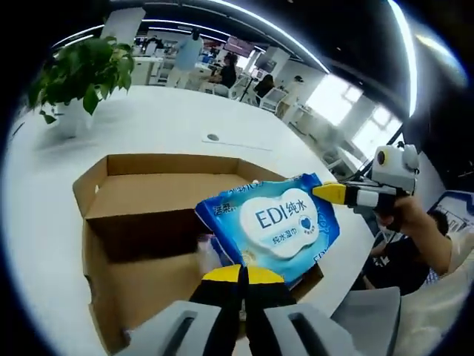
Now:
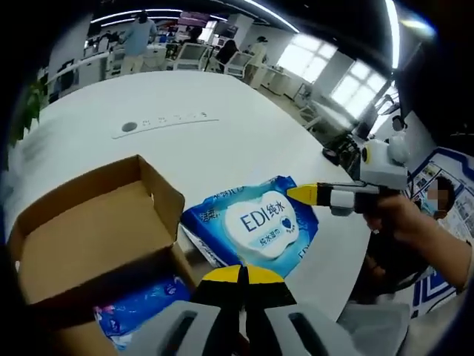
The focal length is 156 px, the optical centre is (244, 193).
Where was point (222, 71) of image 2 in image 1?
[258, 104]
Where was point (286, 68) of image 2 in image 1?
[314, 109]
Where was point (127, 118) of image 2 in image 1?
[208, 130]
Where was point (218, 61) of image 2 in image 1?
[255, 93]
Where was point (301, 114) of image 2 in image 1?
[323, 156]
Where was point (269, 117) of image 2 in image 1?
[303, 155]
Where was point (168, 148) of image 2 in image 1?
hidden
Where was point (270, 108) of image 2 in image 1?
[303, 148]
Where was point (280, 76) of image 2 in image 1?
[308, 116]
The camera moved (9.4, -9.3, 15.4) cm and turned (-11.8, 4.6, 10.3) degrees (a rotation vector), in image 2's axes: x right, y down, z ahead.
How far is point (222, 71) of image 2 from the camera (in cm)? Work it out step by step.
Match in image 1: (258, 104)
Lens distortion: too large to triangulate
Depth by eye ≈ 203.6 cm
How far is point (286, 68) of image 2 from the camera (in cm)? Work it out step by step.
Match in image 1: (314, 109)
Lens distortion: too large to triangulate
Depth by eye ≈ 322.1 cm
